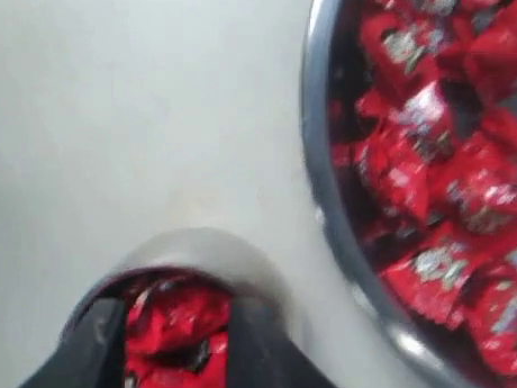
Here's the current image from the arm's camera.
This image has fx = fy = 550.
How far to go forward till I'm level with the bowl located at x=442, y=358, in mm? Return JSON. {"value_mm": 40}
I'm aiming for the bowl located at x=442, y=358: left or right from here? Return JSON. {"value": "right"}
